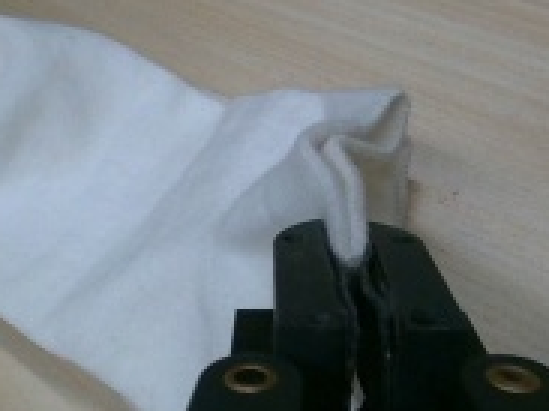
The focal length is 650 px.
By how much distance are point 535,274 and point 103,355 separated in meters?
0.10

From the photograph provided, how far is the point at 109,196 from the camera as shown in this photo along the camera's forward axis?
173 millimetres

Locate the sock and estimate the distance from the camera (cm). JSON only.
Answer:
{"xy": [85, 202], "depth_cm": 17.5}

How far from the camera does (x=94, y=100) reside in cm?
18.7

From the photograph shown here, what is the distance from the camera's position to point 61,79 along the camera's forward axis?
0.618ft

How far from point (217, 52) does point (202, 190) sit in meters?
0.07

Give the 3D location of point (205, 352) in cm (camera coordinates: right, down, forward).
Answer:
(-1.4, 2.9, 12.8)

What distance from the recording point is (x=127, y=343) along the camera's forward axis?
0.14m

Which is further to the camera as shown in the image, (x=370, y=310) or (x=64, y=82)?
(x=64, y=82)

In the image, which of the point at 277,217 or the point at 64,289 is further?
the point at 64,289

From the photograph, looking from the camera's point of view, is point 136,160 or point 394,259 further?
point 136,160

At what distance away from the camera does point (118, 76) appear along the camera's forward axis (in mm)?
187

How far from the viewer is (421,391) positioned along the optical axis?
73mm

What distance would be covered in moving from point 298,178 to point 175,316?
0.04 meters

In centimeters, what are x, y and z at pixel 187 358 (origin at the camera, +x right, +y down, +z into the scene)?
(-1.7, 3.1, 13.0)

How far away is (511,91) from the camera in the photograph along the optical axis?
0.16m

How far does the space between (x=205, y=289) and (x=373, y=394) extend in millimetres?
59

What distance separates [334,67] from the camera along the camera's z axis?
184 millimetres
